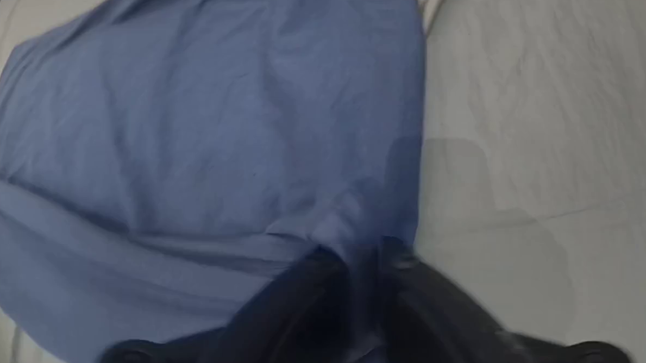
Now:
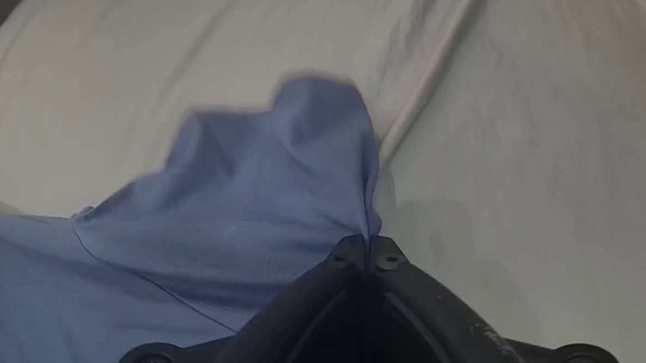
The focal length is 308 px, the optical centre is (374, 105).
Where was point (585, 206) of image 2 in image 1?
[619, 69]
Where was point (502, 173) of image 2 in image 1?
[539, 31]
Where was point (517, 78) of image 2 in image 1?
out of view
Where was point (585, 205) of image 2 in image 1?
[619, 68]
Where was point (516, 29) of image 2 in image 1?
out of view
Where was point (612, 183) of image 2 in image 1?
[641, 54]
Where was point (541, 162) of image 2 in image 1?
[574, 27]
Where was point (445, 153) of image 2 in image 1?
[482, 12]
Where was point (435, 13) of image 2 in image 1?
out of view
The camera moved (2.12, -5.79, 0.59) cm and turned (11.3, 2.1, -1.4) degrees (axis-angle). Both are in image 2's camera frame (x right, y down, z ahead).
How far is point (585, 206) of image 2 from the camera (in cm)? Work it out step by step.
In image 1: (619, 69)
Lens distortion: too large to triangulate
Depth by eye ≈ 17.9 cm
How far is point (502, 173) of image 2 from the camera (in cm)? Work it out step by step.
In image 1: (539, 31)
Lens distortion: too large to triangulate
Depth by eye ≈ 20.2 cm
